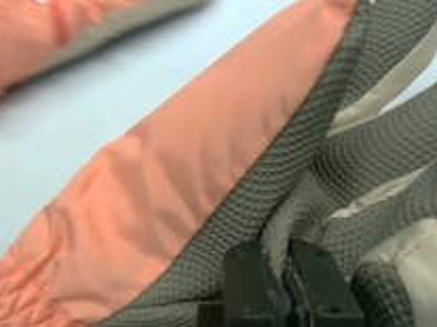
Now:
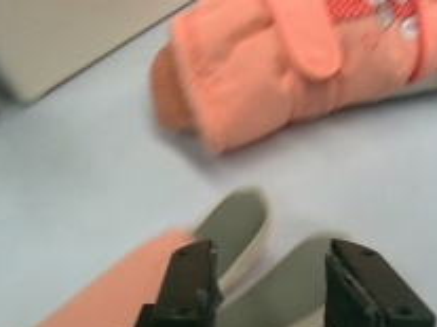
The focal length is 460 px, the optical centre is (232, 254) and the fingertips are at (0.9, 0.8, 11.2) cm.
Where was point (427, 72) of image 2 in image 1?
[72, 31]
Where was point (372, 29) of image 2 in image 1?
[0, 1]
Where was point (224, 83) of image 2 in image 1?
out of view
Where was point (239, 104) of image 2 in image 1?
out of view
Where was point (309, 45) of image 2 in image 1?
out of view
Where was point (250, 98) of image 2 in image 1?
out of view
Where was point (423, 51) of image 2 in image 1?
[59, 12]
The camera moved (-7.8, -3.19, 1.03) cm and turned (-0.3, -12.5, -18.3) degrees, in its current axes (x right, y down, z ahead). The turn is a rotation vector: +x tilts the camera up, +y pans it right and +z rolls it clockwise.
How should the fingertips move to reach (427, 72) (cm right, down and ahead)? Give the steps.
In image 1: (72, 31)
Lens distortion: small
With the camera's turn undone = (72, 31) rotated by (0.3, 12.5, 18.3) degrees = (251, 13)
Shift in x = 251 − 427 = -176 px
Pixels from centre = 251 − 232 = 19 px
Depth = (focal length × move right − pixels from centre × move ahead) ÷ shift = (460 × (-7.8) − 19 × 1.03) ÷ (-176) = (-3588 − 19.57) ÷ (-176) = -3607.57 ÷ (-176) = 20.5 cm
Right of the camera = (x − centre x) × depth ÷ focal length = (427 − 232) × 20.5 ÷ 460 = 8.7 cm
Down from the camera = (y − centre y) × depth ÷ focal length = (72 − 254) × 20.5 ÷ 460 = -8.1 cm
From the fingertips = (right, down, depth) − fingertips = (8.7, -8.1, 20.5) − (0.9, 0.8, 11.2) = (7.8, -8.9, 9.3) cm
Is that point where the fingertips would close? no
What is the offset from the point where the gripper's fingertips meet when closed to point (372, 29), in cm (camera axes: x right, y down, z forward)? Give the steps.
In image 1: (0, 1)
Lens distortion: small
With the camera's turn undone = (0, 1) rotated by (0.3, 12.5, 18.3) degrees = (196, -28)
Shift in x = 196 − 372 = -176 px
Pixels from centre = 196 − 232 = -36 px
Depth = (focal length × move right − pixels from centre × move ahead) ÷ shift = (460 × (-7.8) − (-36) × 1.03) ÷ (-176) = (-3588 − (-37.08)) ÷ (-176) = -3550.92 ÷ (-176) = 20.2 cm
Right of the camera = (x − centre x) × depth ÷ focal length = (372 − 232) × 20.2 ÷ 460 = 6.1 cm
Down from the camera = (y − centre y) × depth ÷ focal length = (29 − 254) × 20.2 ÷ 460 = -9.9 cm
From the fingertips = (right, down, depth) − fingertips = (6.1, -9.9, 20.2) − (0.9, 0.8, 11.2) = (5.2, -10.7, 9.0) cm
Is that point where the fingertips would close? no
